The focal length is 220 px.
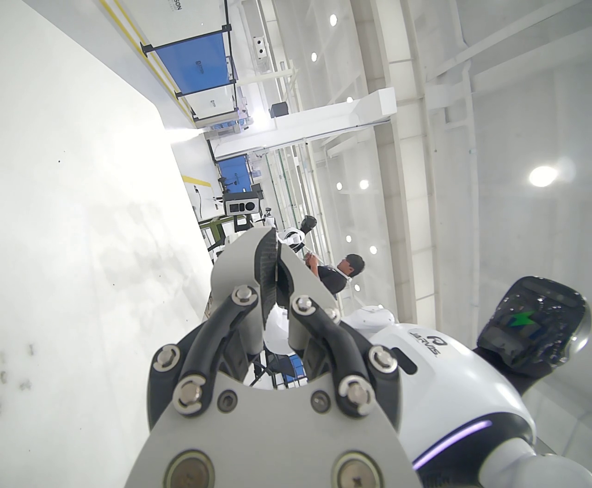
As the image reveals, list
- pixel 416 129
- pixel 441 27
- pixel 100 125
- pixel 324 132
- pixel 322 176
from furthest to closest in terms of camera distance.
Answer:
pixel 322 176
pixel 324 132
pixel 416 129
pixel 441 27
pixel 100 125

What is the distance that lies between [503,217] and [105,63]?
4.09m

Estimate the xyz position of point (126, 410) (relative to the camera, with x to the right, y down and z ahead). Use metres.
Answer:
(-0.177, 0.189, 0.240)

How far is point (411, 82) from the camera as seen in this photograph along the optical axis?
9.748 feet

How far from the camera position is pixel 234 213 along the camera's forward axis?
1.337 feet

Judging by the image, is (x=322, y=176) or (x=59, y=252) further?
(x=322, y=176)

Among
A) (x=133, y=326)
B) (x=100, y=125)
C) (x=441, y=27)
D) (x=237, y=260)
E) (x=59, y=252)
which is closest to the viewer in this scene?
(x=237, y=260)

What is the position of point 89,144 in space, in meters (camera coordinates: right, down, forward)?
(-0.278, -0.149, 0.304)

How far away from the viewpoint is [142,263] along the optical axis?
37.2 centimetres

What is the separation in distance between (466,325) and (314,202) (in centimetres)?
403.2

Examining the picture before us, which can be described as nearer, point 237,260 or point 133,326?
point 237,260

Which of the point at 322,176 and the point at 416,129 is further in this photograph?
the point at 322,176

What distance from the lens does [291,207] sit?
5828 mm

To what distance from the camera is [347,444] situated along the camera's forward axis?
52mm

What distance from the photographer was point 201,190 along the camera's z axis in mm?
3826

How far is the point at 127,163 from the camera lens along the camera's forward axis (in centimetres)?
40.5

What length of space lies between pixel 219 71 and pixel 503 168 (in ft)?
13.44

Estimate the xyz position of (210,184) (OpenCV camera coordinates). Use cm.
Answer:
(-146.8, -131.0, 464.3)

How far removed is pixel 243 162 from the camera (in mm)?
5501

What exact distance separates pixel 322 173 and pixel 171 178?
5467 millimetres

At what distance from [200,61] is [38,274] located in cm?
410.0

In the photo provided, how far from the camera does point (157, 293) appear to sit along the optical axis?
15.44 inches

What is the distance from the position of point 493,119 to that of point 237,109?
4.45 meters
